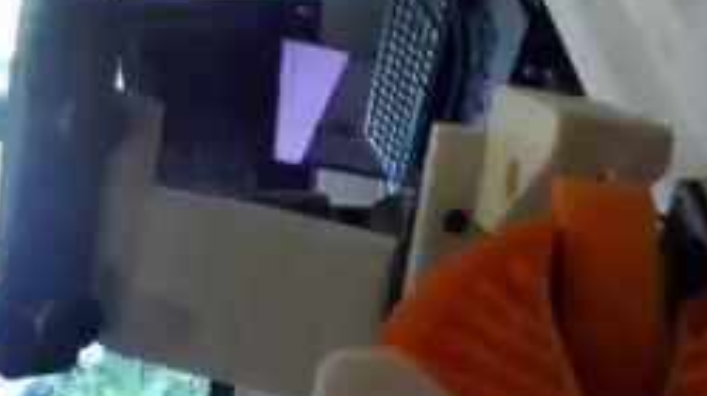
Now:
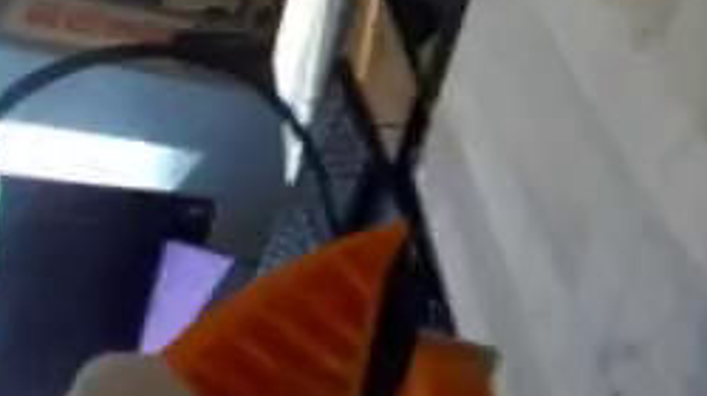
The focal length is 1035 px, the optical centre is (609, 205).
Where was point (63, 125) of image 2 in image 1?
out of view
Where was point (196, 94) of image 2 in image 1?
out of view
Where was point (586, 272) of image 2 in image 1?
out of view
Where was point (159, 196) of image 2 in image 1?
out of view
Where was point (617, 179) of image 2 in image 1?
out of view
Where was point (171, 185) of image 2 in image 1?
out of view
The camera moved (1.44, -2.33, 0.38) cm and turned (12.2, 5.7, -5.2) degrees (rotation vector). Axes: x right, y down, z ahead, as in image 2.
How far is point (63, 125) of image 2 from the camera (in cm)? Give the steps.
Match in image 1: out of view, so can't triangulate
Depth ~ 309.7 cm
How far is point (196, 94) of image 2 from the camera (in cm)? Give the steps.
Match in image 1: out of view, so can't triangulate
Depth ~ 318.6 cm
